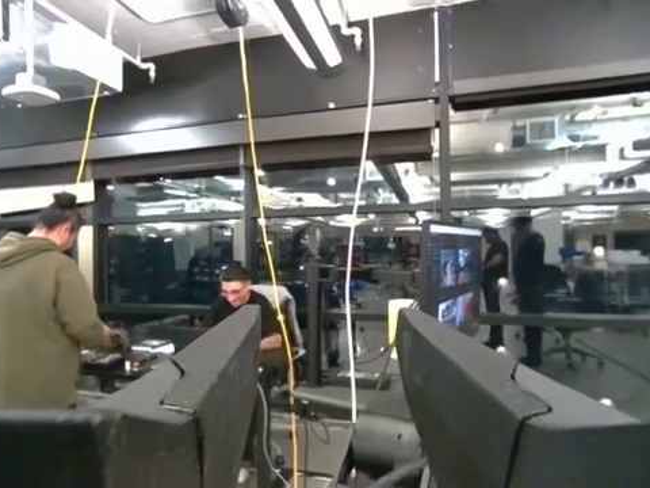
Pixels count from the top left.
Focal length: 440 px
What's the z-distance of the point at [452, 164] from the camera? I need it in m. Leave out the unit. 3.29
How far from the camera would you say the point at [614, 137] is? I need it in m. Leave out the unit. 3.08
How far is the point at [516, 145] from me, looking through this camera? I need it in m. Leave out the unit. 3.21
